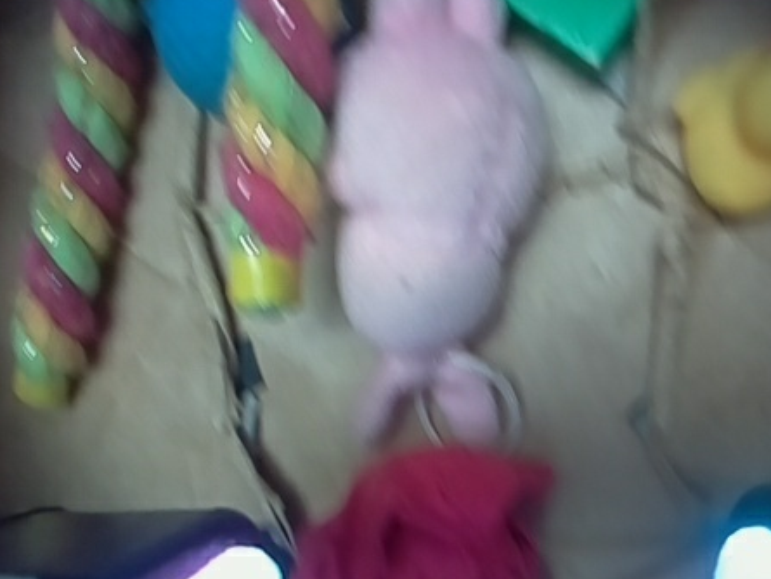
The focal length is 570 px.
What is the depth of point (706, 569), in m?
0.138
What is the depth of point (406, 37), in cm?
10.0
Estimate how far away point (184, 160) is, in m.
0.137
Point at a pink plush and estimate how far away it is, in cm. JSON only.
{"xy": [440, 125], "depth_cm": 9.7}
